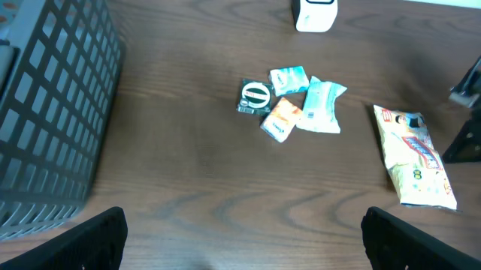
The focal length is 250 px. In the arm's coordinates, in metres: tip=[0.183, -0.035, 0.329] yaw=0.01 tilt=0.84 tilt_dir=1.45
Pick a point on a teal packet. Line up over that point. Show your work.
Teal packet: pixel (289, 79)
Where the gripper would land: (211, 228)
Error right in the image: about 0.140 m
Error up in the image: about 0.284 m
Image right, in the arm's axes = (cos(yaw), sin(yaw)) = (cos(0.01), sin(0.01)) = (1.000, 0.010)
Image up, in the arm's axes = (-sin(yaw), cos(yaw)) = (-0.010, 1.000)
Move = error right * image right + error up * image up = 0.140 * (1.000, 0.010) + 0.284 * (-0.010, 1.000) = (0.137, 0.285) m
Target = tip + move = (0.183, -0.035) + (0.137, 0.285) = (0.320, 0.250) m
Distance to move = sqrt(0.137^2 + 0.285^2) = 0.316 m
Already lined up (within 0.02 m)? 0.316 >= 0.02, so no
